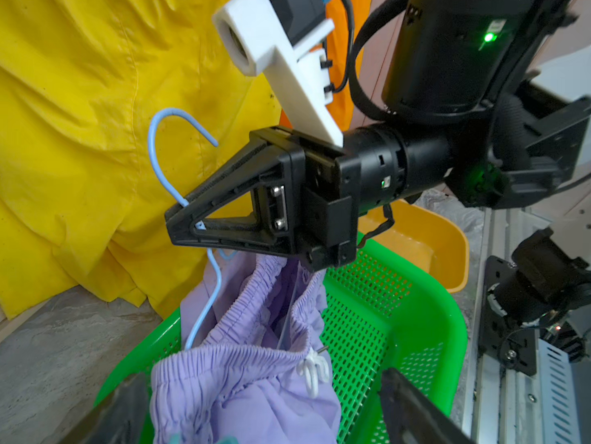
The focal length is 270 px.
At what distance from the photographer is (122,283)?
352mm

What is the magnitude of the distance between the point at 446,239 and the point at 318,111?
0.469 meters

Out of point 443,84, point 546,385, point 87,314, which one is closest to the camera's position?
point 443,84

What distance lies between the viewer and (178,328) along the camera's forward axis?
0.278m

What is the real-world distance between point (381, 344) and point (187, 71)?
0.408 m

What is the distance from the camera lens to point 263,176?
146 millimetres

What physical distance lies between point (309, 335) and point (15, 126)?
37.0cm

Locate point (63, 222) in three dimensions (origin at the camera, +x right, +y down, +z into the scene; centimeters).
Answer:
(-28.9, 0.1, 30.9)

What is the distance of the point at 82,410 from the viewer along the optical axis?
28.4 centimetres

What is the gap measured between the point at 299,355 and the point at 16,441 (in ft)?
1.072

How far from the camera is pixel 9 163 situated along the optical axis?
0.886 feet

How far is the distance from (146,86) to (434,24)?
11.02 inches

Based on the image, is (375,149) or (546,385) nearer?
(375,149)

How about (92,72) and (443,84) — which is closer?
(443,84)

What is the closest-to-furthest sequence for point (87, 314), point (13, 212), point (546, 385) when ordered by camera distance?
1. point (13, 212)
2. point (87, 314)
3. point (546, 385)

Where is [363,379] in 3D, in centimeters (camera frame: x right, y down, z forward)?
(8.5, 19.1, 36.5)

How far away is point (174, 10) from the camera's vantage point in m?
0.248

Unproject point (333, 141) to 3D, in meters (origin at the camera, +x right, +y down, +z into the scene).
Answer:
(0.019, -0.039, 0.145)

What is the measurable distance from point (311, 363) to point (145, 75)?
1.058 feet

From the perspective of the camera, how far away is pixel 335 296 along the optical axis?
17.34 inches

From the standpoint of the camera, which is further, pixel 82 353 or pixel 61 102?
pixel 82 353

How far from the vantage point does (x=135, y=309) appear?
36.9 cm

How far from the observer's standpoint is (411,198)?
0.651 ft
